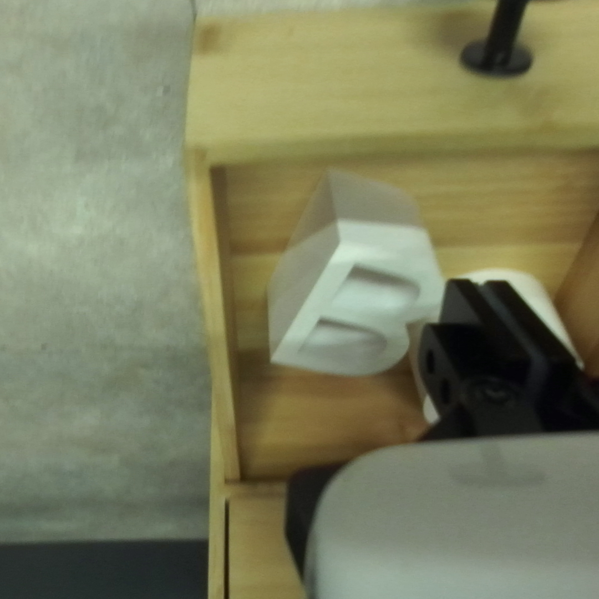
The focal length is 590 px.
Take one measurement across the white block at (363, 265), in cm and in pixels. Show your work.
True span ≈ 7.4 cm
Edge pixels: (332, 374), (387, 184)
Apparent span = sqrt((387 - 332)^2 + (374 - 184)^2) = 198 px
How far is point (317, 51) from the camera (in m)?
0.157
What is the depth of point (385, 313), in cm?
21.0
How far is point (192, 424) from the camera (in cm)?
37.6
